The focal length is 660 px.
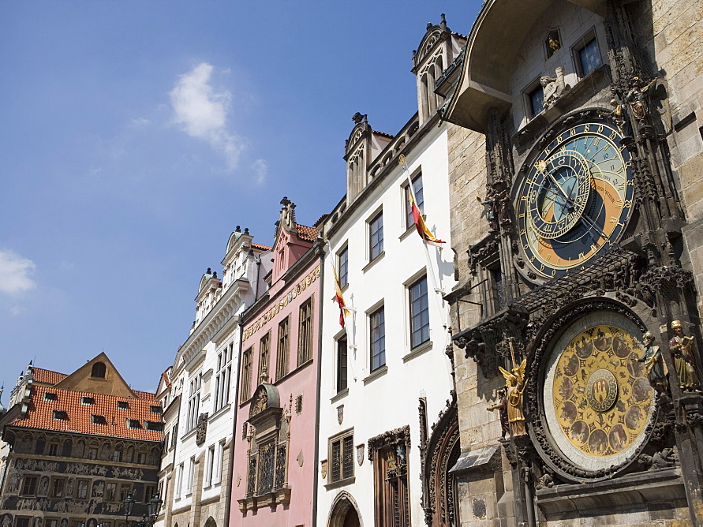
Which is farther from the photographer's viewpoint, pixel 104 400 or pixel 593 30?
pixel 104 400

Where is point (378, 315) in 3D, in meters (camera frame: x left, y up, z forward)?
(-0.70, -1.35, 17.24)

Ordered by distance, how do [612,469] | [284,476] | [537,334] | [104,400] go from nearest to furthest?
[612,469]
[537,334]
[284,476]
[104,400]

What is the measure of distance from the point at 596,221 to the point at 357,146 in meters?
12.3

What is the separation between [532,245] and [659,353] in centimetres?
313

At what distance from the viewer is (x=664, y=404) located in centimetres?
751

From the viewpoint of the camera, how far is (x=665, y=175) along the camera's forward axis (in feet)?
27.4

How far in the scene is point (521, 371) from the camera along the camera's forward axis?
9764 millimetres

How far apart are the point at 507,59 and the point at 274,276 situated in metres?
16.6

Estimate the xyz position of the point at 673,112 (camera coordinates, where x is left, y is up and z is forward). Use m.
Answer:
(-4.18, 1.96, 8.59)

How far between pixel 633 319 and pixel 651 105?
291 centimetres

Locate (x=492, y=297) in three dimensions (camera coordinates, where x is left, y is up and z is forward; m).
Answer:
(-2.36, -0.57, 11.07)

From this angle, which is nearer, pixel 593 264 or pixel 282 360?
pixel 593 264

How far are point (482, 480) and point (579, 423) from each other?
7.20 feet

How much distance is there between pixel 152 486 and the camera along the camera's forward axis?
150 feet

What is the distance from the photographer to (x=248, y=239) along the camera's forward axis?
32.1 meters

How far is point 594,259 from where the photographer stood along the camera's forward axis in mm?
9096

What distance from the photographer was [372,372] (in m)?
16.5

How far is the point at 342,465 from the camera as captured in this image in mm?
17280

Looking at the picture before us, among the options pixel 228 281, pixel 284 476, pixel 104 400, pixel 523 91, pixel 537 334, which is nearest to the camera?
pixel 537 334

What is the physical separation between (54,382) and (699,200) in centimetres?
5548

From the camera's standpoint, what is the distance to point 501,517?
31.6ft

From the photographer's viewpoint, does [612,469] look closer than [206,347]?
Yes
